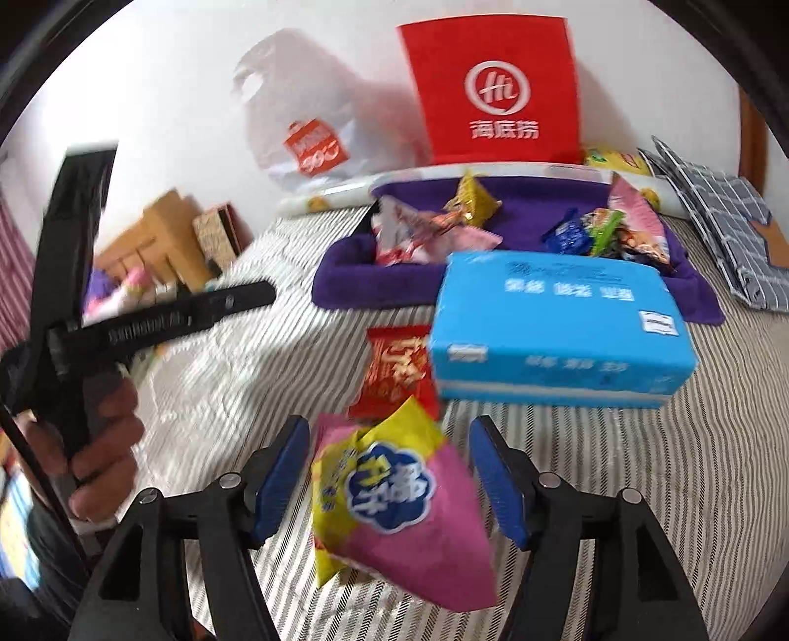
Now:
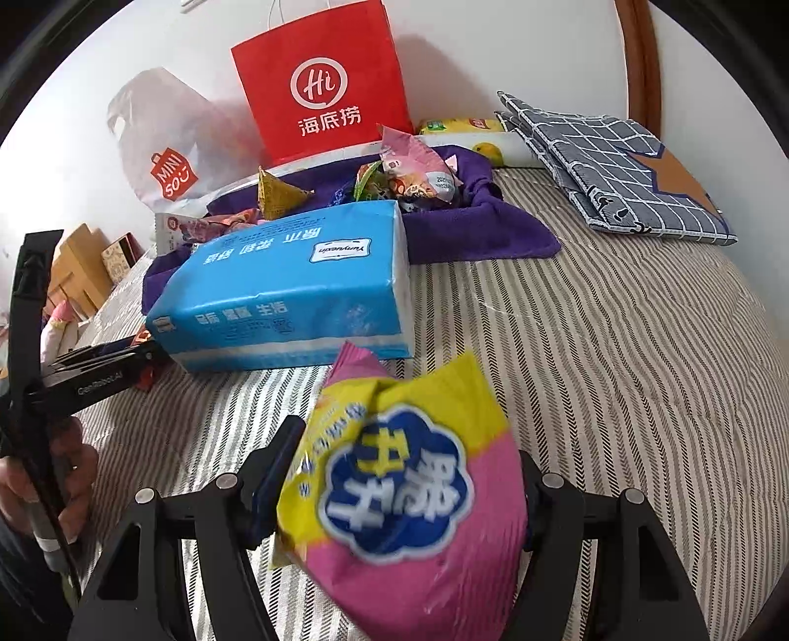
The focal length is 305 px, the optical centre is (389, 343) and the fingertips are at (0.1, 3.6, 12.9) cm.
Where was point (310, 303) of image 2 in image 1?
[644, 369]
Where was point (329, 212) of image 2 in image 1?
[616, 268]
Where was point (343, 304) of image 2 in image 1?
[662, 374]
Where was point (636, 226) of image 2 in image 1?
[764, 304]
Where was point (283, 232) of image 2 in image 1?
[592, 282]
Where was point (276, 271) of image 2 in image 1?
[614, 331]
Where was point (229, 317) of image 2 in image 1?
[567, 365]
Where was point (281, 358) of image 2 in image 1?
[577, 400]
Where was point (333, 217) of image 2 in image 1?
[628, 278]
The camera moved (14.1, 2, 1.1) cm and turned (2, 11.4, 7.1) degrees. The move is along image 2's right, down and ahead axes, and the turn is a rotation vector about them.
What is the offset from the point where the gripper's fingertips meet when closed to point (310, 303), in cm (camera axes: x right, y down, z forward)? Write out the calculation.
In image 1: (644, 369)
Lens distortion: too large to triangulate
Depth by eye ≈ 12.7 cm
Right of the camera = (x - centre x) × depth / focal length = (310 - 389) × 12.7 / 305 = -3.3 cm
Down from the camera = (y - centre y) × depth / focal length = (303 - 343) × 12.7 / 305 = -1.7 cm
From the fingertips = (right, down, depth) - fingertips = (-3.3, -1.7, 12.7) - (0.1, 3.6, 12.9) = (-3.4, -5.3, -0.2) cm
Between the fingers? no
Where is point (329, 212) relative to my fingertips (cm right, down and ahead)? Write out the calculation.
In image 1: (616, 268)
Lens distortion: too large to triangulate
Depth by eye ≈ 16.2 cm
Right of the camera ≈ -3.5 cm
Down from the camera ≈ -7.6 cm
From the fingertips = (right, down, depth) - fingertips = (-3.5, -7.6, 16.2) - (0.1, 3.6, 12.9) = (-3.6, -11.2, 3.3) cm
Between the fingers? no
